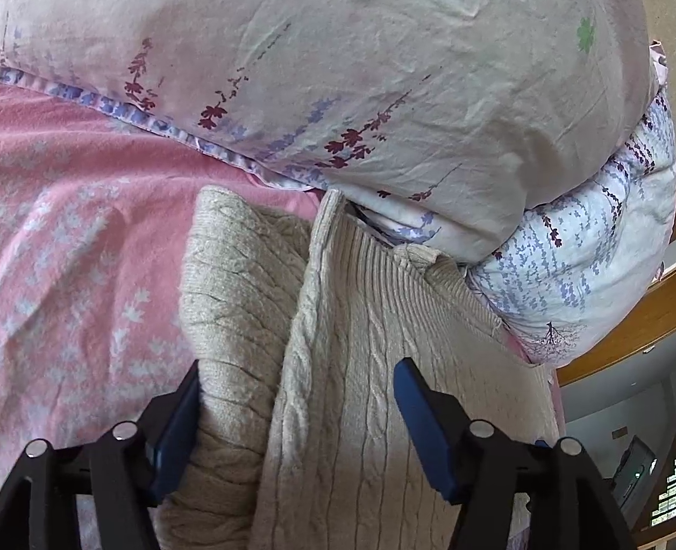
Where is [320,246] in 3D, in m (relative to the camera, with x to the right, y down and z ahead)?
(-0.008, -0.013, 0.152)

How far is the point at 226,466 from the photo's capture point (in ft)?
0.29

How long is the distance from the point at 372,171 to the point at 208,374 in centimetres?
12.7

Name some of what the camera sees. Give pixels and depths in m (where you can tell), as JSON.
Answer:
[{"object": "pink sheet", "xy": [12, 266]}, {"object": "sweater", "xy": [351, 417], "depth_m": 0.127}]

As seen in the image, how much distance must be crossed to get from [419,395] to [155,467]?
0.253ft

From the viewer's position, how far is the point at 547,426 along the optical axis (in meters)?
0.34

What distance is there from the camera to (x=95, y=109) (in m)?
0.12

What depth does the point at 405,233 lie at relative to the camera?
23.0 cm

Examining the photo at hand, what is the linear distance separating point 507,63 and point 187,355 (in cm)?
18.7

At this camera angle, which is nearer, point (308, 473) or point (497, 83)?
point (308, 473)

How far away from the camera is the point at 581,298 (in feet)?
1.08

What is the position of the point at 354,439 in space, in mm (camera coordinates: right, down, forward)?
(8, 67, 124)

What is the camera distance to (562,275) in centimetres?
30.6

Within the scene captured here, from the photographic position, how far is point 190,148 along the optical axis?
0.16m

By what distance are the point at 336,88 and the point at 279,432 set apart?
13.3cm

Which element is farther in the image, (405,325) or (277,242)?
(405,325)

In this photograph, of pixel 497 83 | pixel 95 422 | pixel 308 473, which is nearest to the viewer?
pixel 95 422

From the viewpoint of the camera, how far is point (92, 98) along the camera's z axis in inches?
4.77
